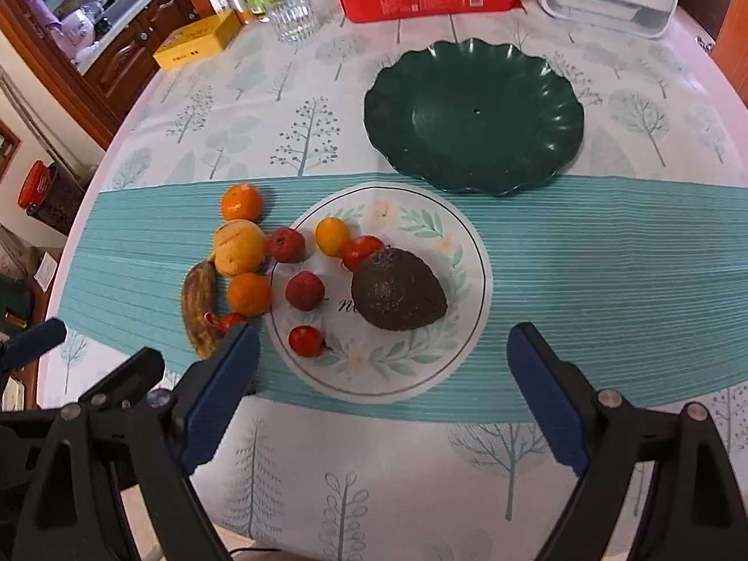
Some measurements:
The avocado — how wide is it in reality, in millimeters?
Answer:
About 62 mm, judging by the image.
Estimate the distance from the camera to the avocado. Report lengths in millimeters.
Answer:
Maybe 241 mm.
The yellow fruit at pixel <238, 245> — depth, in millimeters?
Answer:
Its depth is about 280 mm.
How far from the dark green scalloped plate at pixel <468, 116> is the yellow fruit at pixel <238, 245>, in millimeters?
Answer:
About 267 mm.
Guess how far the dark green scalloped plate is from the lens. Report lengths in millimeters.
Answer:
Roughly 355 mm.
